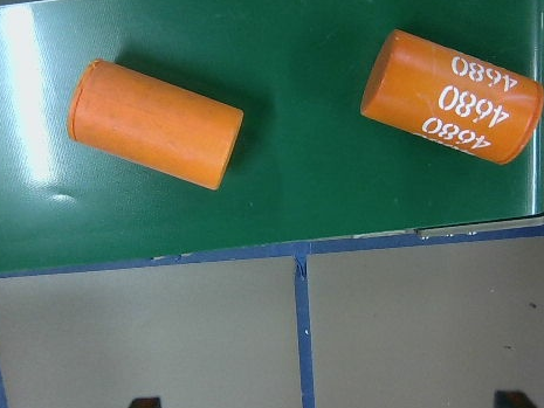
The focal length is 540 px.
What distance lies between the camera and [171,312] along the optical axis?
1.368ft

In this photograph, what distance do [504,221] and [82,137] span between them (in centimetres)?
24.7

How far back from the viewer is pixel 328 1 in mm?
295

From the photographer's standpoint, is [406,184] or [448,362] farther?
[448,362]

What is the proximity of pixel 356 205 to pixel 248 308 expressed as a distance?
0.14 meters

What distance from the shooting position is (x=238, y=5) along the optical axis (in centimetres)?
29.6

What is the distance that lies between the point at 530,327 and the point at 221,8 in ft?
1.08

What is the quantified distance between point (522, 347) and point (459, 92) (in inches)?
9.78

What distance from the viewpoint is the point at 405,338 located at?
42.1cm

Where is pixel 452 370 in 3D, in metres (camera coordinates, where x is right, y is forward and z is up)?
(0.143, 0.428, -0.132)

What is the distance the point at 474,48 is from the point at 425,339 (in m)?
0.23

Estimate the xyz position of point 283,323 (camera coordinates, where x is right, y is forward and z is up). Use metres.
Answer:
(0.009, 0.418, -0.092)

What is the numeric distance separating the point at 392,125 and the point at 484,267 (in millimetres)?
170

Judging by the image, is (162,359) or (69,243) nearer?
(69,243)

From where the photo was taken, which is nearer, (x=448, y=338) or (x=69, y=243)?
(x=69, y=243)

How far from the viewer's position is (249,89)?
30.7cm

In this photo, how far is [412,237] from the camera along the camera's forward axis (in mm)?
399

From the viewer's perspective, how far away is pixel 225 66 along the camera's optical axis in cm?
30.5

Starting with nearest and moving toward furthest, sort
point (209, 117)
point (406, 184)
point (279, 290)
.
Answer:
point (209, 117) → point (406, 184) → point (279, 290)

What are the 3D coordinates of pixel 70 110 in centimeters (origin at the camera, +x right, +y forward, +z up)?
(-10.3, 28.1, 4.8)

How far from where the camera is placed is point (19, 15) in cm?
30.0

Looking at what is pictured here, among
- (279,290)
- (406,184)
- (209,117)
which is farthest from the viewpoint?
(279,290)

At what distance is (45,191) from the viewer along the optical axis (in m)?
0.32
